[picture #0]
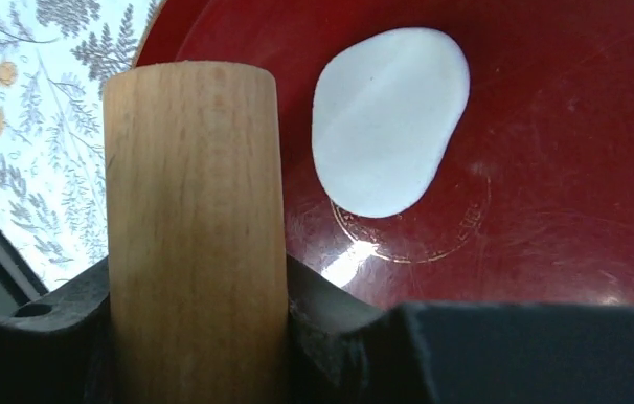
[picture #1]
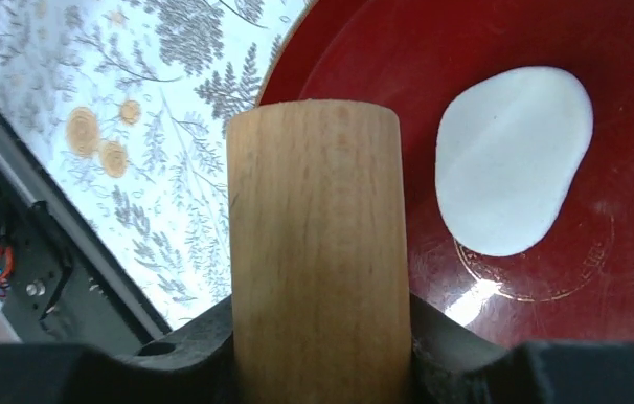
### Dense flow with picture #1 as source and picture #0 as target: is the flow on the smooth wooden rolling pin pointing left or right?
left

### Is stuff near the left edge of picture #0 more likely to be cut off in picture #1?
no

